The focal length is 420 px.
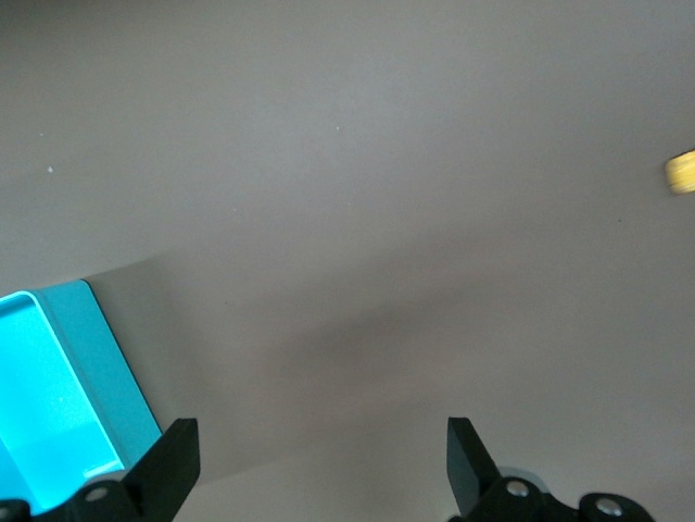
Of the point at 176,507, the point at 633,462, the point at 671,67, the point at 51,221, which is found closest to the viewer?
the point at 176,507

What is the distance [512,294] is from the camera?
22.00 inches

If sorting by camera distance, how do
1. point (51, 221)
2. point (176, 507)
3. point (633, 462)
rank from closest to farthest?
point (176, 507) < point (51, 221) < point (633, 462)

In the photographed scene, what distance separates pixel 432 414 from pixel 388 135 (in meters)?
0.387

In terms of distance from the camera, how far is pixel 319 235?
547mm

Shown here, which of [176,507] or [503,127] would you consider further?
[503,127]

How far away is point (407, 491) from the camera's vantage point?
62.5cm

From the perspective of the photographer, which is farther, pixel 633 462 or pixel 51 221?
pixel 633 462

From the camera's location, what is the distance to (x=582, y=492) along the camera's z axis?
621mm

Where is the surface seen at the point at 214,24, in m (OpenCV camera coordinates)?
(-0.162, -0.286, 0.495)

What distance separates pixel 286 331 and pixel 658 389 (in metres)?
0.527

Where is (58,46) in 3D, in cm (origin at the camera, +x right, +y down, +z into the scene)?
(-35.3, -26.4, 50.3)

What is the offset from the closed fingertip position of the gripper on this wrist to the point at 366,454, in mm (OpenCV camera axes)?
(33, 213, 449)

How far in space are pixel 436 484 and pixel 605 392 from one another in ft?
0.907

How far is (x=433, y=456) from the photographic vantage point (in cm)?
61.2

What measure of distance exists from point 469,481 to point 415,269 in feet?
1.442

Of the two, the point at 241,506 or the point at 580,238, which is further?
the point at 241,506

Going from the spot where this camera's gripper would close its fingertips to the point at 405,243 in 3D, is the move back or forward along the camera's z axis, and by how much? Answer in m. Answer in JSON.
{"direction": "forward", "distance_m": 0.383}

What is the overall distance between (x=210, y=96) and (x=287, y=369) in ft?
1.209

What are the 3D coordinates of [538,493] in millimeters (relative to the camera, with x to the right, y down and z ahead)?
(46, 56, 103)

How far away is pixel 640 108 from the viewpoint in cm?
50.7

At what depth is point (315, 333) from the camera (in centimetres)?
57.5

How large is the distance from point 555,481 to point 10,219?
84.5 centimetres

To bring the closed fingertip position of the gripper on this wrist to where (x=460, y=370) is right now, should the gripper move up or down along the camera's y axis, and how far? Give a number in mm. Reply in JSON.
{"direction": "down", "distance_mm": 83}

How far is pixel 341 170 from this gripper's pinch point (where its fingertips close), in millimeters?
407

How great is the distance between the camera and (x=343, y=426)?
60.4 cm

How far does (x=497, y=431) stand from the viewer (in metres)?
0.602
